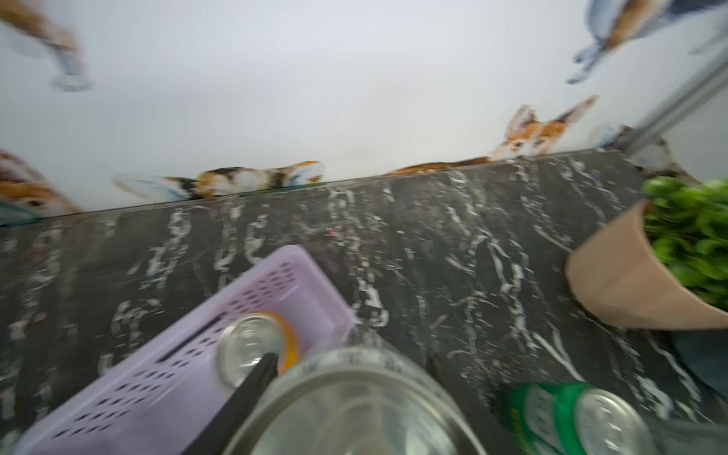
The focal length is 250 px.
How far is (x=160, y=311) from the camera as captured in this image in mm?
310

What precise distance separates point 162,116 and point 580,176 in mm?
675

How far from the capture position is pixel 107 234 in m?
0.352

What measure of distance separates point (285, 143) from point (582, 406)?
15.86 inches

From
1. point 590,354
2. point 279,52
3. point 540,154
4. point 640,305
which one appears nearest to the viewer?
point 279,52

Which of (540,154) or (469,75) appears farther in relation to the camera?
(540,154)

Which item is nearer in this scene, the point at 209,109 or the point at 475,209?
the point at 209,109

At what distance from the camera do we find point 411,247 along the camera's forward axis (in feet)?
1.246

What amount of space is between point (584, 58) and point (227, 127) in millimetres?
485

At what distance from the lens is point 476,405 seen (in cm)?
7.1

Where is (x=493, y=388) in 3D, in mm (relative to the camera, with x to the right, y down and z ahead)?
(162, 183, 300)

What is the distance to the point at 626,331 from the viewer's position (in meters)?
0.347

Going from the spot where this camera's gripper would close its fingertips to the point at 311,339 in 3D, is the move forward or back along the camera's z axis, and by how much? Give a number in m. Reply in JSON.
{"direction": "forward", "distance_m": 0.208}

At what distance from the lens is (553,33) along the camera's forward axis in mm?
310

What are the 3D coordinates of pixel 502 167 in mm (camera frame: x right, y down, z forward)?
(274, -95, 475)

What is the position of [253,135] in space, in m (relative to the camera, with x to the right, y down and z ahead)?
(-0.138, -0.109, 0.343)

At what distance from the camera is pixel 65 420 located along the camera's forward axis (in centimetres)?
19.4

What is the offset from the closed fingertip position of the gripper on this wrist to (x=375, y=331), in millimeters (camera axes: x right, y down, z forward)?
(25, 78, 222)

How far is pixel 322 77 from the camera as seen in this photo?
29.7 centimetres

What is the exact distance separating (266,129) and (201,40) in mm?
111

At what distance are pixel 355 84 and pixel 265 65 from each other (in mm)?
104

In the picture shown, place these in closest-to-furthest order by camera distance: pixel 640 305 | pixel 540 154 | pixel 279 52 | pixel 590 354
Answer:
pixel 279 52, pixel 640 305, pixel 590 354, pixel 540 154

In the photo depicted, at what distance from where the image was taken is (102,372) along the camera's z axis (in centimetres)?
27.6

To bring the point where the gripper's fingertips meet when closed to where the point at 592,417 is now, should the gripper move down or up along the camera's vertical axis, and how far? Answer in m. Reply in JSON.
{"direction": "down", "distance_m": 0.090}

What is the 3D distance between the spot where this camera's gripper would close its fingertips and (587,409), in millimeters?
223

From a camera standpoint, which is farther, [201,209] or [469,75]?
[201,209]

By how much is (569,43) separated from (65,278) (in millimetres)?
698
